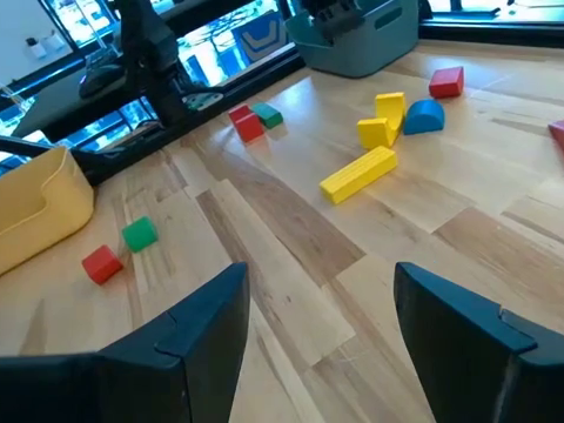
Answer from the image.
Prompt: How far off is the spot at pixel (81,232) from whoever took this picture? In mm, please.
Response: 503mm, roughly.

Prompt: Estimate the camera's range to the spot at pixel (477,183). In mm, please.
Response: 294mm, roughly.

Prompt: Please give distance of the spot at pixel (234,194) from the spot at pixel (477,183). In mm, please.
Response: I get 244mm.

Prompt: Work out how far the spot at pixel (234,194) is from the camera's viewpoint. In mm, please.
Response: The spot at pixel (234,194) sits about 427mm away.

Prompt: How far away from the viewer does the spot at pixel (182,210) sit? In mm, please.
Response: About 443mm.

